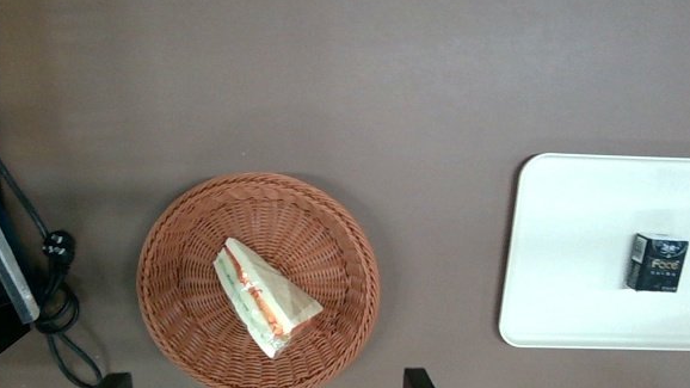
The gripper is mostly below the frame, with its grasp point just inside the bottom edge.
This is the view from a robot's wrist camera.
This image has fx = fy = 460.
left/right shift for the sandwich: Left 5.6 centimeters.
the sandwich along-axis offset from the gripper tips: 34.1 centimeters.
